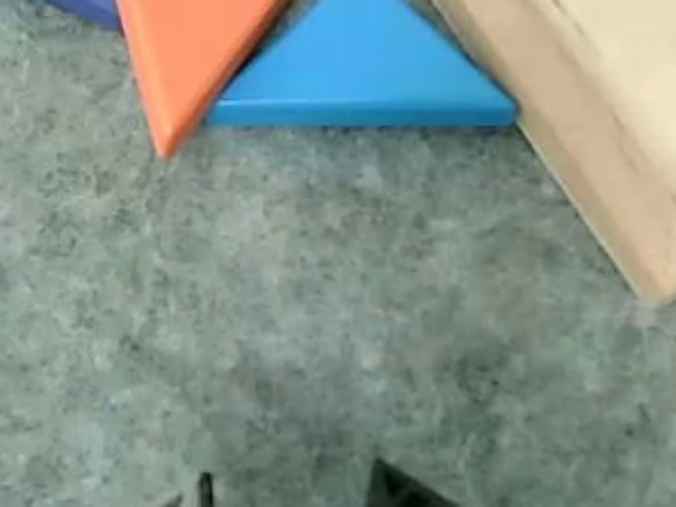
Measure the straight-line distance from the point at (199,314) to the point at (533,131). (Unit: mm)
59 mm
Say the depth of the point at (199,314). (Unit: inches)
6.2 in
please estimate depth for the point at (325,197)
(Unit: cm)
16.2 cm
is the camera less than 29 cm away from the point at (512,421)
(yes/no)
yes
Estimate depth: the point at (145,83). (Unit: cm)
15.6 cm
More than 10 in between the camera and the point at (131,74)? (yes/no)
no
